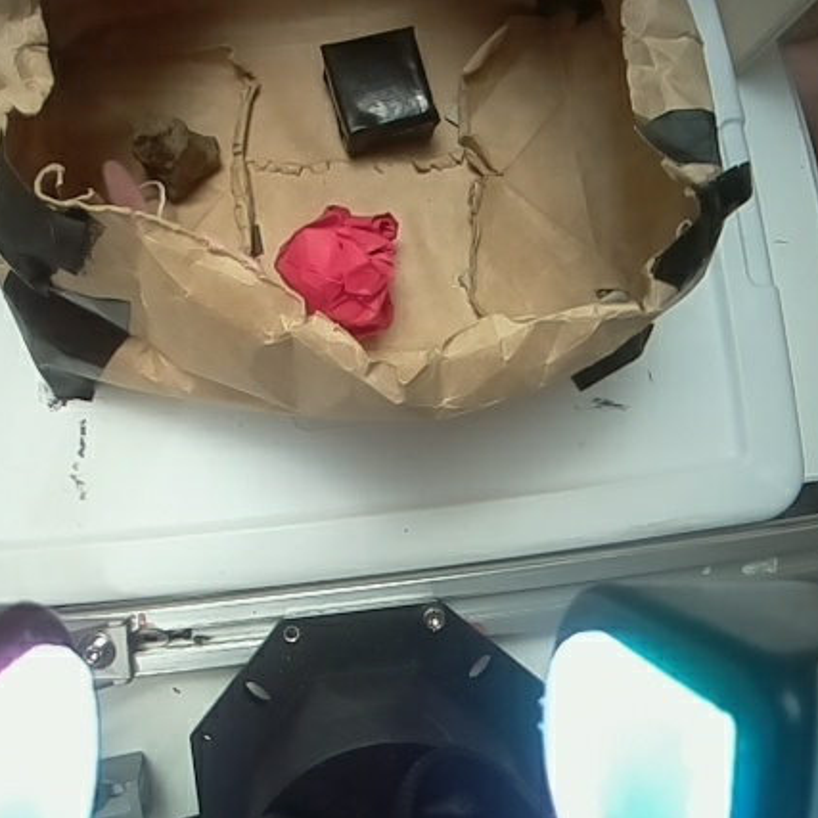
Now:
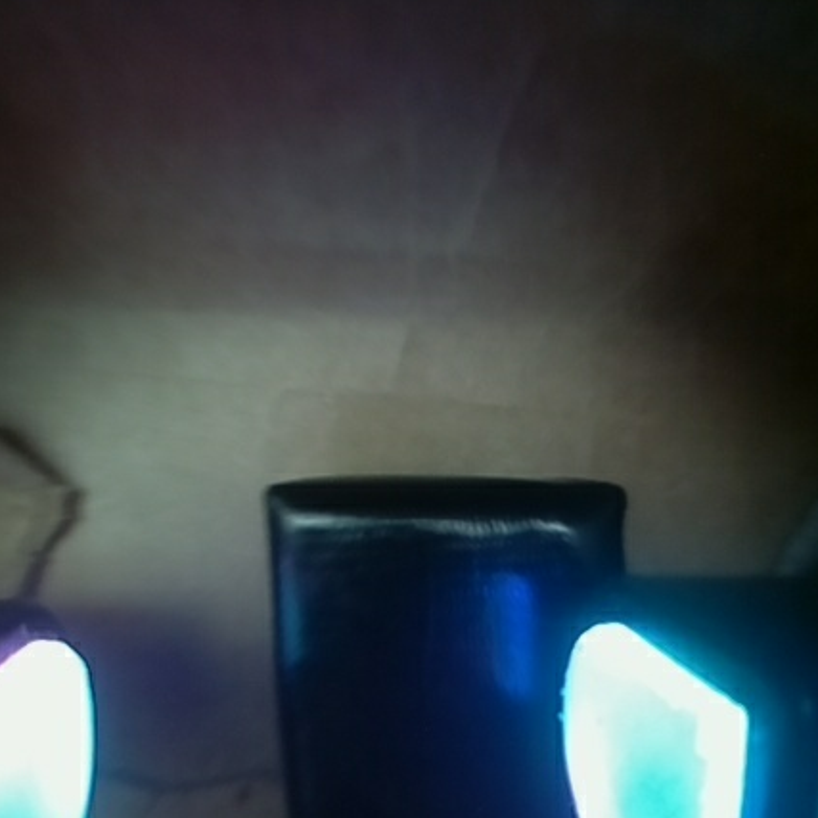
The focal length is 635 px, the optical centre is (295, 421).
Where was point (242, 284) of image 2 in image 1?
[298, 12]
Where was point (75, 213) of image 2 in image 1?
out of view
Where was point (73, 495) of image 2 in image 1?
[256, 85]
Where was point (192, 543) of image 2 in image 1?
[297, 91]
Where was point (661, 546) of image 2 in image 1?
[441, 66]
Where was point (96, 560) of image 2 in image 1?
[267, 102]
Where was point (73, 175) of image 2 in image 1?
out of view
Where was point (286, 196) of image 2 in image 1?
out of view
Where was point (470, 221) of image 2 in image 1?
out of view
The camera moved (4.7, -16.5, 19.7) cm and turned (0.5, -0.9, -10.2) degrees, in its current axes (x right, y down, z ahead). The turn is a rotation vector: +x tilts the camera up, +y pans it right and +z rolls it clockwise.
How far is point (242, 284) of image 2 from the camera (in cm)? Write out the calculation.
In image 1: (298, 12)
Lens distortion: too large to triangulate
Estimated depth ≈ 9.1 cm
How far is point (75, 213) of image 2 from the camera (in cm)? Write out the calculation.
In image 1: out of view, so can't triangulate
Estimated depth ≈ 8.6 cm
